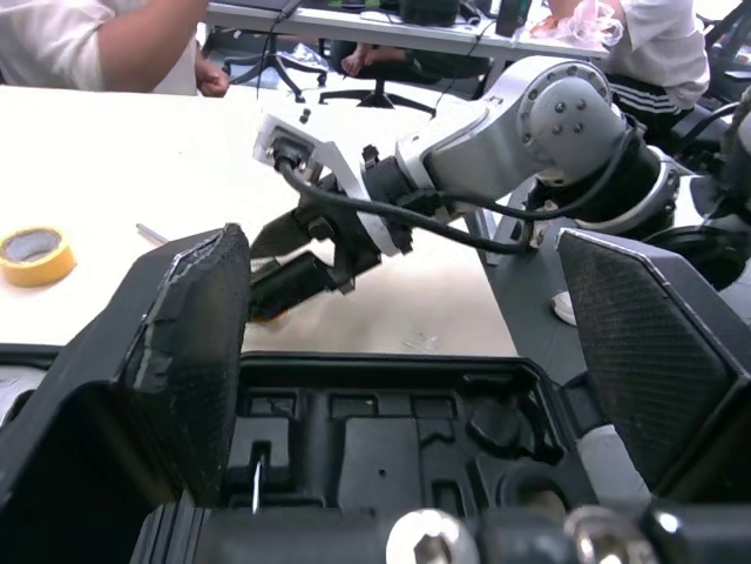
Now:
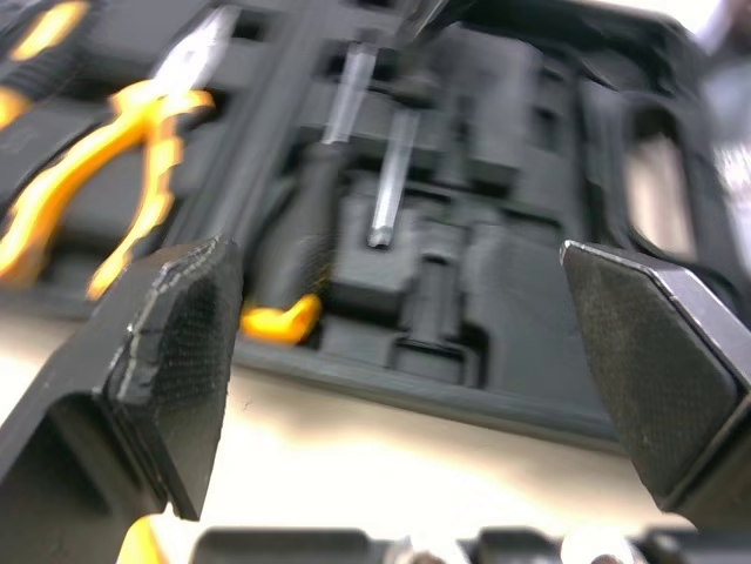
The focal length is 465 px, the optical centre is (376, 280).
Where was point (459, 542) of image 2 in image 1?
on the gripper
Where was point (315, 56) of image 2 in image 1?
hidden
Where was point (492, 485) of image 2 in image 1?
out of view
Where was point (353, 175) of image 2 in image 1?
out of view
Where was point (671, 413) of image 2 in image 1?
on the gripper
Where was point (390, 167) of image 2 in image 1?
out of view
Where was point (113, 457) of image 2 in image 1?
on the gripper
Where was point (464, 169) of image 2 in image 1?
out of view
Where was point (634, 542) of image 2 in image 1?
on the gripper
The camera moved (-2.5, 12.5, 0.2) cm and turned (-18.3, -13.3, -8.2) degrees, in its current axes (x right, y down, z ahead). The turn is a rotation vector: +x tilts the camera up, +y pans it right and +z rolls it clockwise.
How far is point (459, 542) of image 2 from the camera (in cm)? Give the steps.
Same point in image 1: it moves with the camera, so can't triangulate
Depth: about 5.4 cm
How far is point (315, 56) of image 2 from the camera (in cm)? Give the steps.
Same point in image 1: hidden, so can't triangulate
Depth: about 24.3 cm
